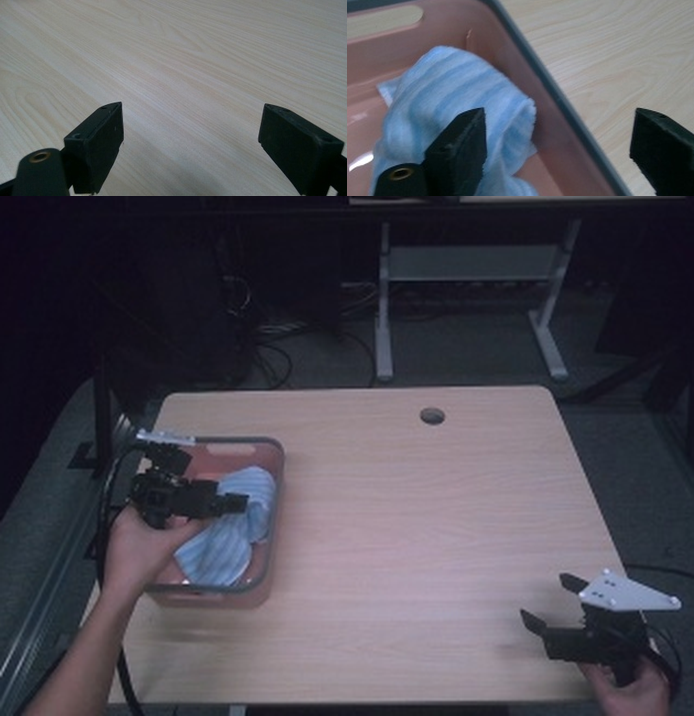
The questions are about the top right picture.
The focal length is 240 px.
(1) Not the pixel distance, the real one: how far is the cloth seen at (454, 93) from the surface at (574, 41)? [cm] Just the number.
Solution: 22.0
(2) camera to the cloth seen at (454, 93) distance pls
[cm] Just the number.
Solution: 16.5
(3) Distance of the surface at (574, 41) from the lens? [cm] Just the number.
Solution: 33.3
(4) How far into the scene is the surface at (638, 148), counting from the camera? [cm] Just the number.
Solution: 9.0
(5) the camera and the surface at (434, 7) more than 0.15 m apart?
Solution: Yes
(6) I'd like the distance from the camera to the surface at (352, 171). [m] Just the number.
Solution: 0.208
